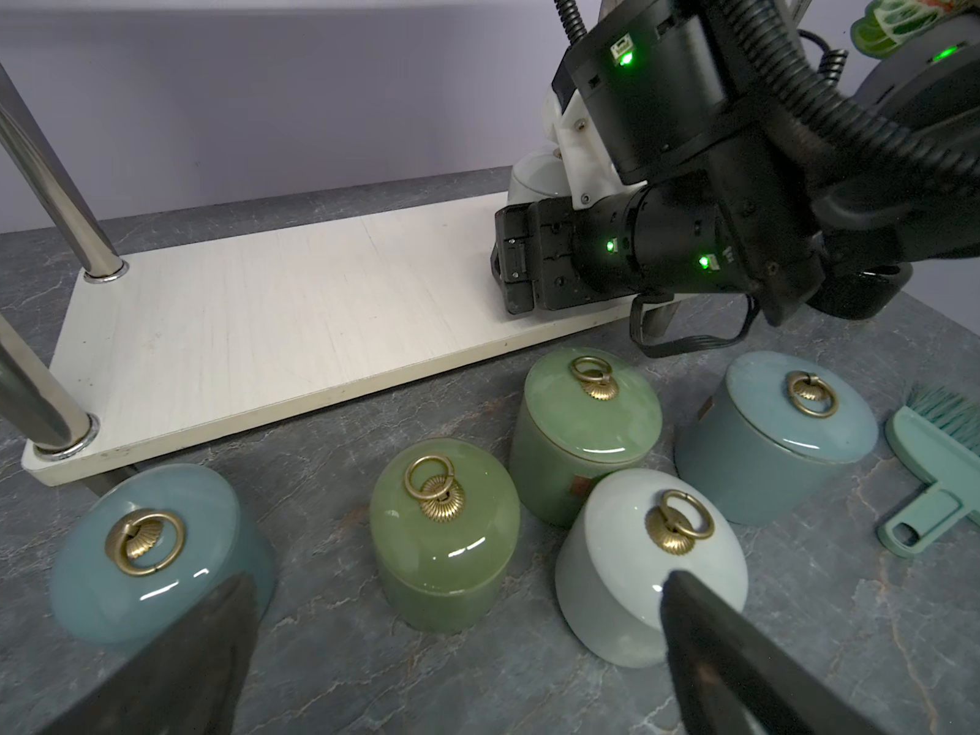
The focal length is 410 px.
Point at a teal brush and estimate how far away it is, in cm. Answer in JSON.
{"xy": [936, 435], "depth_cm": 33.4}
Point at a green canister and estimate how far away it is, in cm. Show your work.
Location: (446, 514)
Endpoints: (374, 549), (519, 520)
Apparent span = √((519 - 374)² + (549 - 520)²) = 148 px
True span ≈ 6.9 cm
Distance = focal length × true span / apparent span = 410 × 6.9 / 148 = 19.1 cm
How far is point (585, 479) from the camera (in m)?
0.23
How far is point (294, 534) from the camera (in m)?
0.27
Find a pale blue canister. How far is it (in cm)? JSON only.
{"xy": [784, 430], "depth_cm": 23.3}
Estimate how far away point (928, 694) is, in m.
0.23
